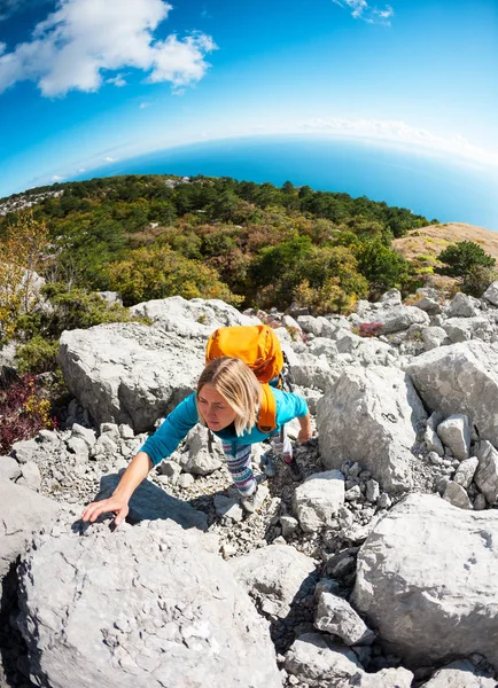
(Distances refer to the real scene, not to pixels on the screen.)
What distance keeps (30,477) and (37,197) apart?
72.2 m

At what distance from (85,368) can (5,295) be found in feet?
13.7

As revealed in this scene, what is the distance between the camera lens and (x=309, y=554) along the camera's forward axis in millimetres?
3326

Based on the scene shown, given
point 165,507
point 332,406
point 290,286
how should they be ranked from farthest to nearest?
1. point 290,286
2. point 332,406
3. point 165,507

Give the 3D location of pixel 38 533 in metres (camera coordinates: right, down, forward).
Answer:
(-1.38, 1.25, 2.44)

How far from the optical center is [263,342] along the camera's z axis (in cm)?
331

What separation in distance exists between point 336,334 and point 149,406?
4577 mm

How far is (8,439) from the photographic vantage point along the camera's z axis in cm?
487

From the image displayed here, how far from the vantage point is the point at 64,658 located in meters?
1.89

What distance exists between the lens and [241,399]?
8.93 feet

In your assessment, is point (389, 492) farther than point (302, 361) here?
No

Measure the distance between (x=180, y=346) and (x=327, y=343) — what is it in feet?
9.92

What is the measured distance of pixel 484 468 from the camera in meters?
3.55

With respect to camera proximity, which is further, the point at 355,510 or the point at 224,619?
the point at 355,510

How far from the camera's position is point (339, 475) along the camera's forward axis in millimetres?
3793

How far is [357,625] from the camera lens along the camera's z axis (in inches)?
90.4

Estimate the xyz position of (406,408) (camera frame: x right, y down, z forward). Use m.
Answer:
(1.73, 0.71, 4.07)

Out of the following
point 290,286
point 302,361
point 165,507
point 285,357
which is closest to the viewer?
point 165,507

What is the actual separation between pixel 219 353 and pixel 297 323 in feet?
21.8

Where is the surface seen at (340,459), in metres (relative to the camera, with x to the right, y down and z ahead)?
(0.99, 1.25, 4.01)

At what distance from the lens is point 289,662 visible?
227 cm

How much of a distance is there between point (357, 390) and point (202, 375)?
6.64 feet

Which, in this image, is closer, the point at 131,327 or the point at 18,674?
the point at 18,674
